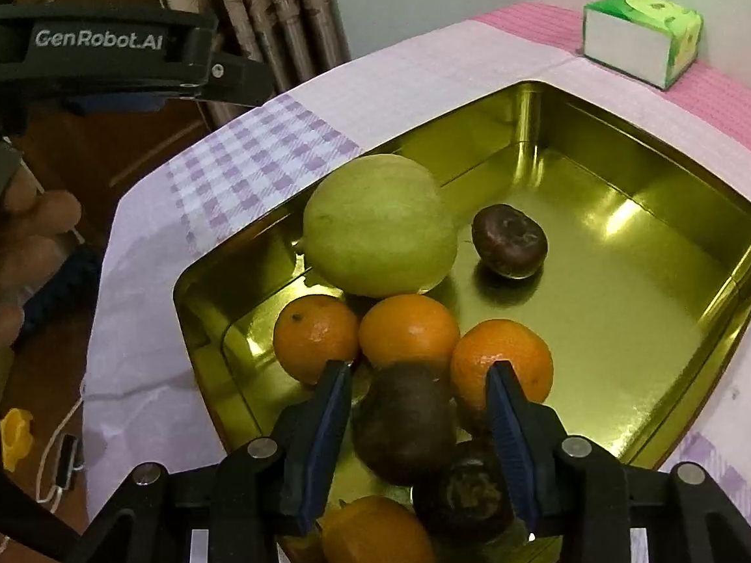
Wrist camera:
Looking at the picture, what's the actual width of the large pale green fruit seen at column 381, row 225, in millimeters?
62 mm.
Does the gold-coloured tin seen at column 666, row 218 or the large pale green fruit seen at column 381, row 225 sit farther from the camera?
The gold-coloured tin.
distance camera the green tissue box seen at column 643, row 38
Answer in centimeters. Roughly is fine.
27 cm.
